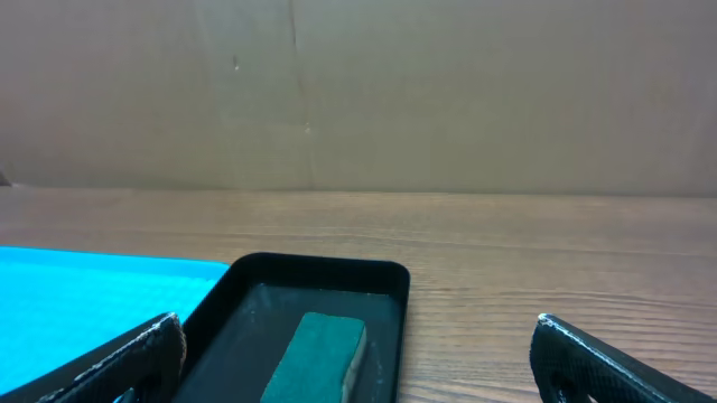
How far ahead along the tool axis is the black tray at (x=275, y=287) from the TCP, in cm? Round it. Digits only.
26

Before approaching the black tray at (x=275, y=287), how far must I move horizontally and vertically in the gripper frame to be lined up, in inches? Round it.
left 4; down 7

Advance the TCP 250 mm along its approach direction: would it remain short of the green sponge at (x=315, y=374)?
No

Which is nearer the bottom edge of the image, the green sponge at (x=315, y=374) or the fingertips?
The green sponge at (x=315, y=374)

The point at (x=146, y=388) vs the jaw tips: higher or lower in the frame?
Lower

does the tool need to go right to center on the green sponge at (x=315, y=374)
No

